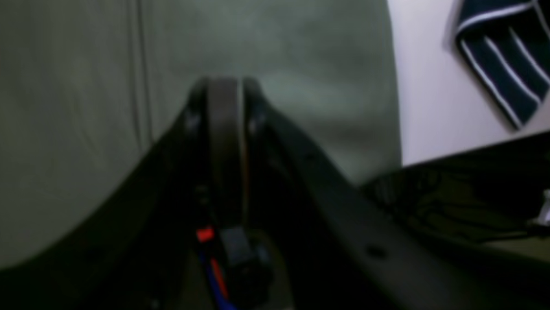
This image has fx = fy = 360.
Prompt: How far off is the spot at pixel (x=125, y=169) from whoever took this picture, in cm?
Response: Approx. 19.2 centimetres

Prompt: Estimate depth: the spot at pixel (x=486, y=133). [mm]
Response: Approx. 302 millimetres

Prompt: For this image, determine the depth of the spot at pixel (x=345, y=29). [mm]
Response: Approx. 245 millimetres

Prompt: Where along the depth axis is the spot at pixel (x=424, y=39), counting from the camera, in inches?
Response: Approx. 10.8 inches

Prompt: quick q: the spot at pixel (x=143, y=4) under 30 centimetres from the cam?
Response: Yes

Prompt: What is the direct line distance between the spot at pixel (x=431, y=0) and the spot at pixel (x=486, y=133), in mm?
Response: Approx. 114 millimetres

